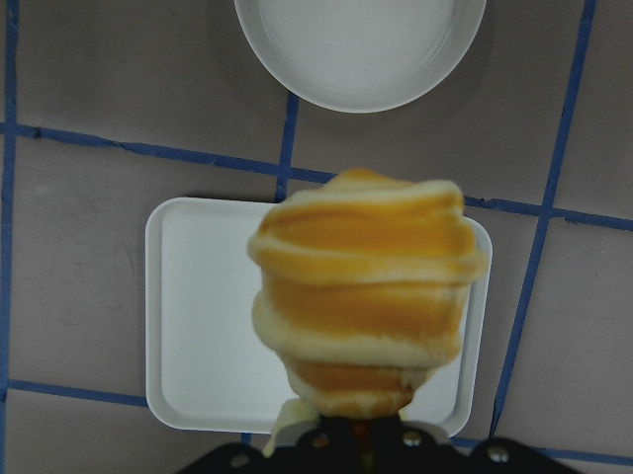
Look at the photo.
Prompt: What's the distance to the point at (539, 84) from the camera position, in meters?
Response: around 0.394 meters

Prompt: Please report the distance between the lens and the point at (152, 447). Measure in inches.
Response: around 17.7 inches

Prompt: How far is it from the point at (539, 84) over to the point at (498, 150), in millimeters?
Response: around 64 millimeters

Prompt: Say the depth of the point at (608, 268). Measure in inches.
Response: around 16.7 inches

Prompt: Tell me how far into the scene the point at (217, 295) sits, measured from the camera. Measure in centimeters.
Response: around 42.2 centimeters

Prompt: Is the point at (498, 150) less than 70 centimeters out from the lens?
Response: yep

